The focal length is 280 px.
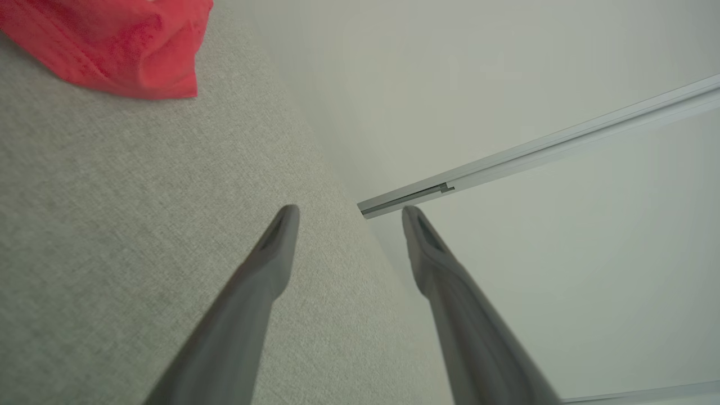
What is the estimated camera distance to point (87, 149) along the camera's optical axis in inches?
5.28

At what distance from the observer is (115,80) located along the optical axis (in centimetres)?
14.0

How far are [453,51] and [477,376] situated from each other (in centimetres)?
64.8

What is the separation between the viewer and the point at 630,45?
1.695 feet

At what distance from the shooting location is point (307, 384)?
0.21 metres

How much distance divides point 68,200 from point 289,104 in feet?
0.88

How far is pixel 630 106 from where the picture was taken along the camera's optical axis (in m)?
0.57

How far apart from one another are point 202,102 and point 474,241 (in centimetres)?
77.4

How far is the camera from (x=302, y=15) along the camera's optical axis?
0.59 meters

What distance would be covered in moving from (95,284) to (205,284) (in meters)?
0.06

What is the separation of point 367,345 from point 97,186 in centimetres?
28.1

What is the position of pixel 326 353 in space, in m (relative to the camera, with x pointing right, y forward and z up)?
(-0.029, 0.242, -0.140)

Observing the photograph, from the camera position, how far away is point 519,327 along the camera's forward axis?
3.005 ft

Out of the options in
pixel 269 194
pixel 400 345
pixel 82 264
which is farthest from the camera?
pixel 400 345

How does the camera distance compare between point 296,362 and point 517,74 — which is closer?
point 296,362

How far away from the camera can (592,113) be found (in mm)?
592

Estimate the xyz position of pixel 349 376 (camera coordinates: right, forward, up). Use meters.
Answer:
(-0.009, 0.259, -0.172)

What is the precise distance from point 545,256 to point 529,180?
10.17 inches

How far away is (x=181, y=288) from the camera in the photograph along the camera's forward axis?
0.505 feet

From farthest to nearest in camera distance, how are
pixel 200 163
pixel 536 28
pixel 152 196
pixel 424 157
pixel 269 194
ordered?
pixel 424 157, pixel 536 28, pixel 269 194, pixel 200 163, pixel 152 196

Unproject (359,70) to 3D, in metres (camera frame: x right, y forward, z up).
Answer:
(0.000, 0.623, 0.283)

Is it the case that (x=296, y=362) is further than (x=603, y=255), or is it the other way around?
(x=603, y=255)

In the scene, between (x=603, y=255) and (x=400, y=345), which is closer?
(x=400, y=345)
